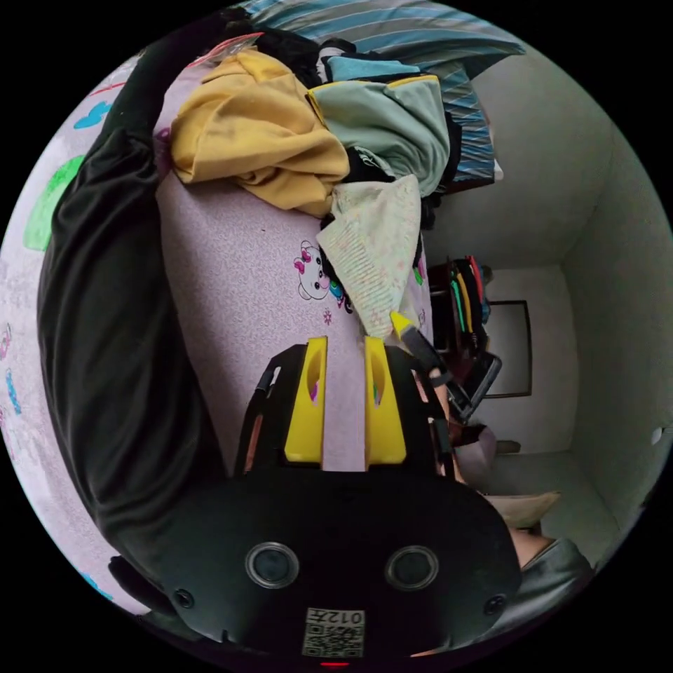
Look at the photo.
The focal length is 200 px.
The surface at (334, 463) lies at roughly 12.9 in from the camera.
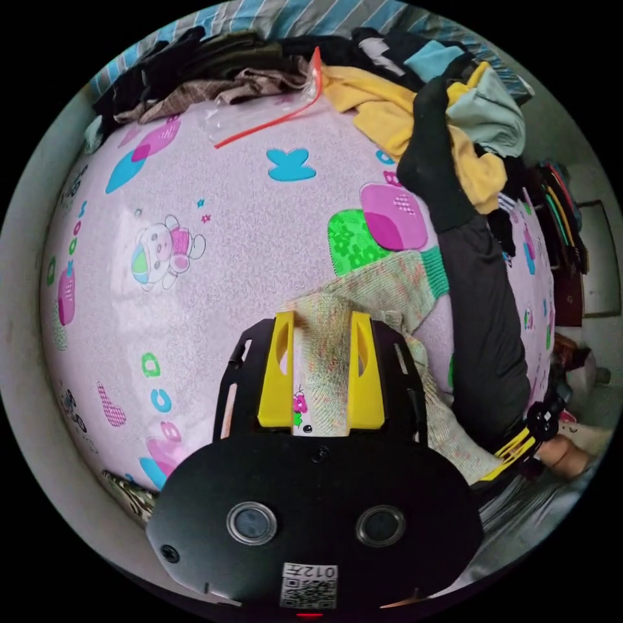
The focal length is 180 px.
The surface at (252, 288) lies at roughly 9.4 in from the camera.
